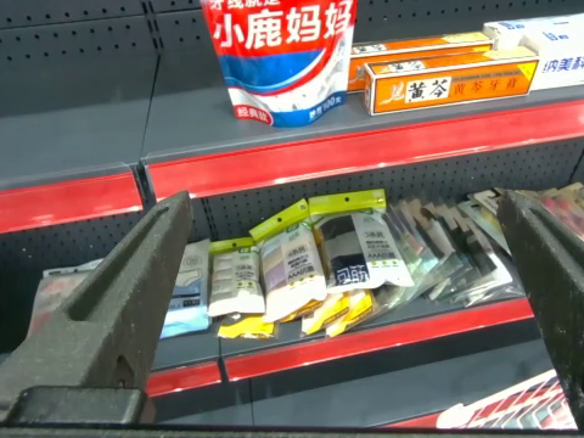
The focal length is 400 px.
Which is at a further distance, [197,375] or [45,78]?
[197,375]

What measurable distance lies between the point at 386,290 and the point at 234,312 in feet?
0.875

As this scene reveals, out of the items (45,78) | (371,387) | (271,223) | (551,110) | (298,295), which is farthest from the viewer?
(371,387)

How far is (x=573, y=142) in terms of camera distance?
0.866 m

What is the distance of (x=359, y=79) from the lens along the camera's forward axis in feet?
1.466

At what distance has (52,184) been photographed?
39.4 cm

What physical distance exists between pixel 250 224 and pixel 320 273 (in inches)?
8.73

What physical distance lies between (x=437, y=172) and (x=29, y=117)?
2.357 feet

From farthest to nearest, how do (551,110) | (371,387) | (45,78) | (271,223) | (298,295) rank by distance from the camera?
(371,387) > (271,223) > (298,295) > (45,78) > (551,110)

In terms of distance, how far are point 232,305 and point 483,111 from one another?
1.642 ft

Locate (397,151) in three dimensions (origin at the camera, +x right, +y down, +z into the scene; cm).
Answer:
(10.8, -7.0, 41.5)

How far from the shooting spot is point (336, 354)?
690mm

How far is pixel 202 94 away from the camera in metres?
0.498

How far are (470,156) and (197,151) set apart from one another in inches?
25.44

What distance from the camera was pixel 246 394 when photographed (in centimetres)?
97.7

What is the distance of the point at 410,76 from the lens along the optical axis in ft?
1.321

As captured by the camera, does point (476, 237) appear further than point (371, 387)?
No

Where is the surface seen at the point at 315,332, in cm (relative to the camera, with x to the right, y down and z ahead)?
(3.9, 19.7, 69.4)

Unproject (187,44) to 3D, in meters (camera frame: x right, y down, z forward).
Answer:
(-0.156, -0.259, 0.603)

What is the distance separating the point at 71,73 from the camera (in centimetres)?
57.4

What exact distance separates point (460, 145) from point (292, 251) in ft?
1.282

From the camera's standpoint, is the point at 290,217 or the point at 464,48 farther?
the point at 290,217

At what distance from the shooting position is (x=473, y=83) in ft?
1.372
